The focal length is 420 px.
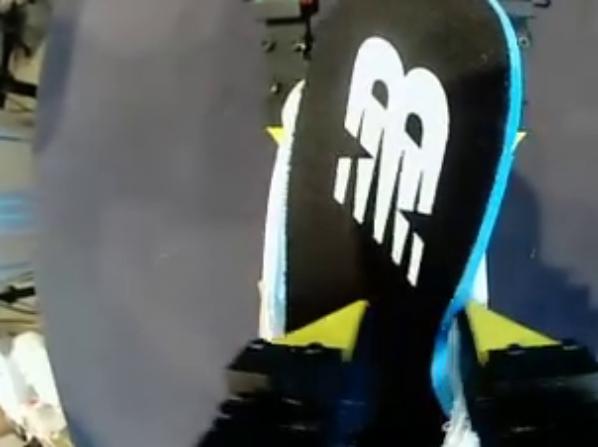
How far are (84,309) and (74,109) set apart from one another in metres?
0.183

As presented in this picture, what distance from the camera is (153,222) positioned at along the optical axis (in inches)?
12.14

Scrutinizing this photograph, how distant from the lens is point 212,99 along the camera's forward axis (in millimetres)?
276

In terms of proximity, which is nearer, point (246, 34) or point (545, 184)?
point (545, 184)

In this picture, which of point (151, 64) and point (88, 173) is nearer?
point (151, 64)

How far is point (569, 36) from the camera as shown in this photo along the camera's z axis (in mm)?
178

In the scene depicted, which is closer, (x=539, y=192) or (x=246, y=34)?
(x=539, y=192)

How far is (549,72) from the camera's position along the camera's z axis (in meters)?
0.186

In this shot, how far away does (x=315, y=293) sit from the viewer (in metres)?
0.127

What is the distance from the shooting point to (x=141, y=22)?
0.304 m

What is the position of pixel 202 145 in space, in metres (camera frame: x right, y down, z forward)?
(-0.068, -0.051, 0.282)

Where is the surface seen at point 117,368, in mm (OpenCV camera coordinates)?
(-178, 139, 353)

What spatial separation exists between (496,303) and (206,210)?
19.4 centimetres

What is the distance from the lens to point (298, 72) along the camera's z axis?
0.180 metres

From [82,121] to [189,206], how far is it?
0.154 meters

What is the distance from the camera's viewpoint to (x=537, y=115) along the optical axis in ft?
0.630

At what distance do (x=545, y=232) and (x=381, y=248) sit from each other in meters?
0.139
